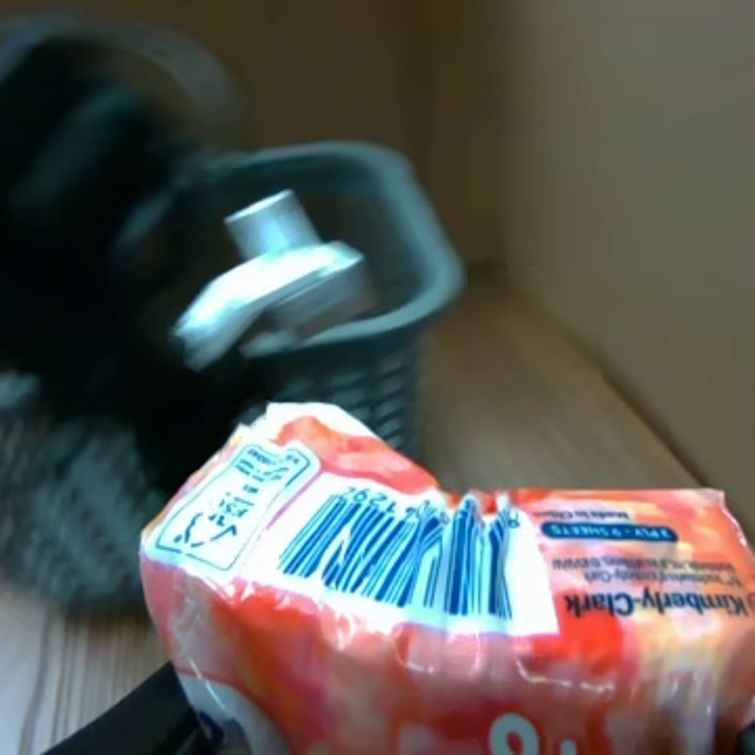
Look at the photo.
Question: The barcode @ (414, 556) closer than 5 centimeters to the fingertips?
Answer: yep

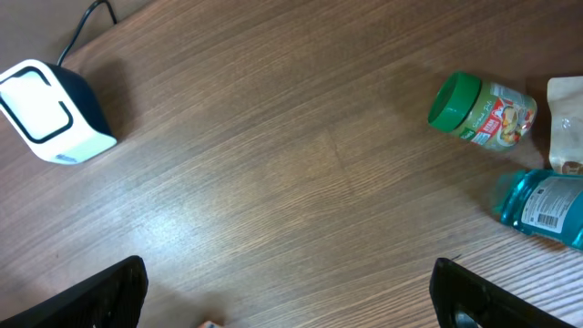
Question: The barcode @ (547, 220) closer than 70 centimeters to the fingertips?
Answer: yep

